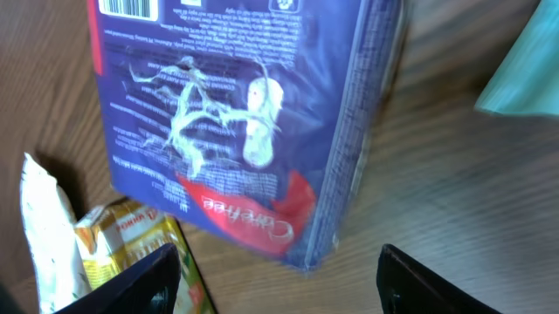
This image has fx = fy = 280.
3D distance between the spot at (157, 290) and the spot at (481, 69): 14.3 cm.
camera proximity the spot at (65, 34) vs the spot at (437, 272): The spot at (437, 272).
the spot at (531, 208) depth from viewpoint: 12.3 cm.
